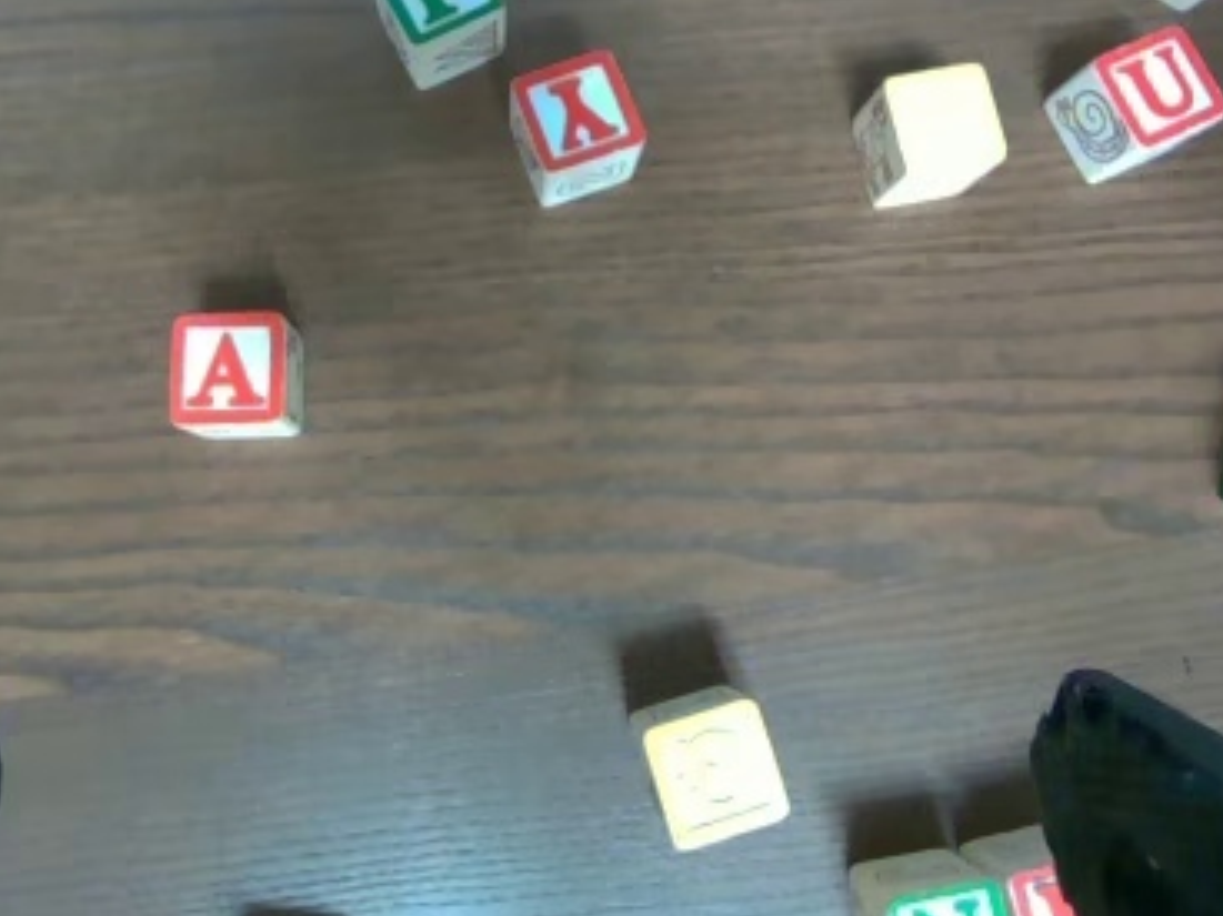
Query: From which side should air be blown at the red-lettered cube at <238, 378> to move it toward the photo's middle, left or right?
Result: Left
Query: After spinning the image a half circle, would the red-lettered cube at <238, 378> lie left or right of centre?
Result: Right
